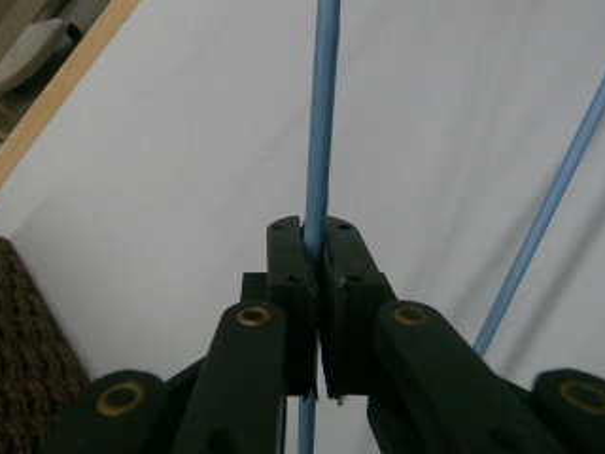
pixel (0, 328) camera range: 222 mm
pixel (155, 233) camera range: 266 mm
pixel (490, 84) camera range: 214 mm
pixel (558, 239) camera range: 179 mm
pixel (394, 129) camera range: 226 mm
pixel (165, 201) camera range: 272 mm
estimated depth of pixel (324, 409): 190 mm
